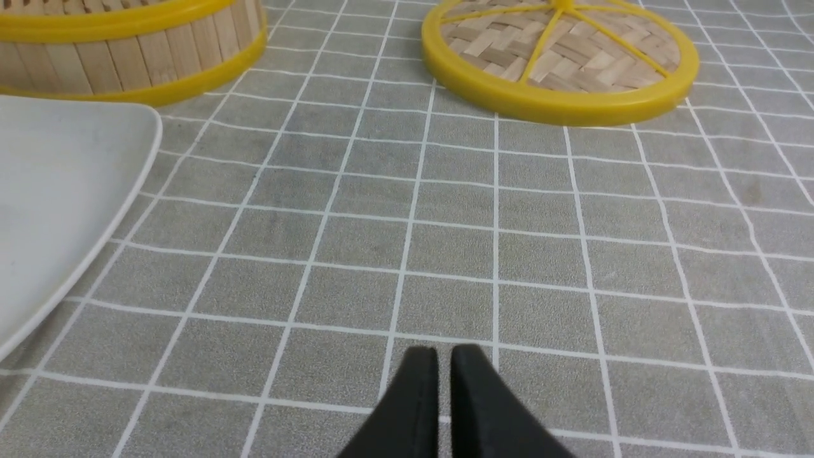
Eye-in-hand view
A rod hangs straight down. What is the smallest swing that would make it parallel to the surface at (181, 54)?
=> 2°.
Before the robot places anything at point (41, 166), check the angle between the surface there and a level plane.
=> 4°.
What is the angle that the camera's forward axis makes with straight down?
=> 48°.
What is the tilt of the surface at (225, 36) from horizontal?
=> 88°.
